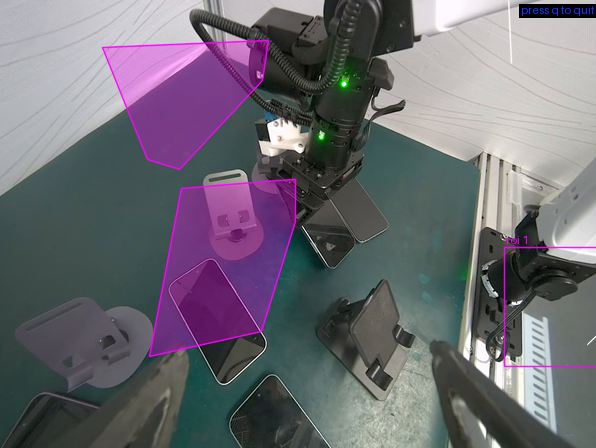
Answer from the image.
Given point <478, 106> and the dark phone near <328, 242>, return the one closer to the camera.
dark phone near <328, 242>

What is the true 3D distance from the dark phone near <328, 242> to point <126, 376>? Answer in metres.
0.310

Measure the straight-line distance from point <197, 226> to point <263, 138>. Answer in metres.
0.176

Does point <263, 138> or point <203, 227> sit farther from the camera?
point <203, 227>

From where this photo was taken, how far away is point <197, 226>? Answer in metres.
0.414

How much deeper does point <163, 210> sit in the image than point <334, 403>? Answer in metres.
0.103

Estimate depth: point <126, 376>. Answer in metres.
0.314

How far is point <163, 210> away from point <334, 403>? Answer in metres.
0.369

